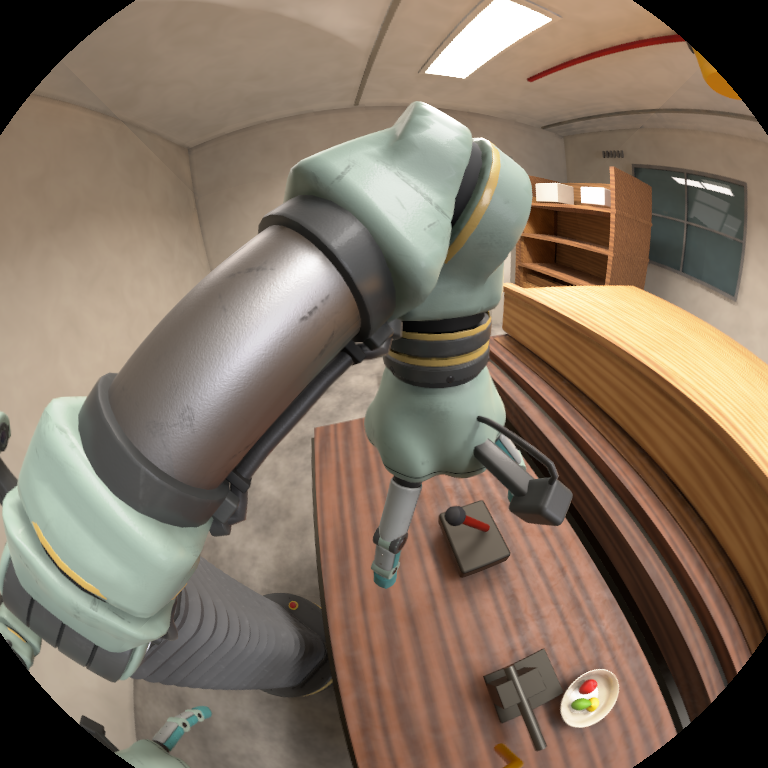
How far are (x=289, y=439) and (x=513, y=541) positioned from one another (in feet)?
6.710

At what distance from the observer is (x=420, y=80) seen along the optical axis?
1.810 meters

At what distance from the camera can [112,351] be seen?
4.548 feet

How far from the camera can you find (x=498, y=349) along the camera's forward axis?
1.594 metres

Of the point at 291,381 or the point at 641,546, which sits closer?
the point at 291,381

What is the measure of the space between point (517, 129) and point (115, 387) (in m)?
5.740

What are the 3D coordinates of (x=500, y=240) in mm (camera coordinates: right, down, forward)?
(43, -53, 86)

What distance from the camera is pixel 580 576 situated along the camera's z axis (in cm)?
45.9

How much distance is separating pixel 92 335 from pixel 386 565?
237.6 cm

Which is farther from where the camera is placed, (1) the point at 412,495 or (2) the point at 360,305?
(1) the point at 412,495

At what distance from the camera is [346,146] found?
0.061 metres

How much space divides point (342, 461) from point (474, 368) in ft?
2.864

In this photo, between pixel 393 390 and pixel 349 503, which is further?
pixel 349 503

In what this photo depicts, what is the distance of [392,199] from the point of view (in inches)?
2.56

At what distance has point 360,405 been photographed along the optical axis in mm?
2576

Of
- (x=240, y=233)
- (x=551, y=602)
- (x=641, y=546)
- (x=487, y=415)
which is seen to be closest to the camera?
(x=487, y=415)

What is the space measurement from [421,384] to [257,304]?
0.093m

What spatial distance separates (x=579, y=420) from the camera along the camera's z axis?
1.000 m

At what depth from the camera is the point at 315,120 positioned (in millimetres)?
2523

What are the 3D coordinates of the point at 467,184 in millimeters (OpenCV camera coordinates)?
(29, -70, 76)

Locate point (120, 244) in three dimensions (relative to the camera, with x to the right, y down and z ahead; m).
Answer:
(-2.312, -1.224, 1.392)

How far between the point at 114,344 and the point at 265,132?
341.8 cm

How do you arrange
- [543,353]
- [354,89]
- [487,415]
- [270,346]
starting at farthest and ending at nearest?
[354,89], [543,353], [487,415], [270,346]
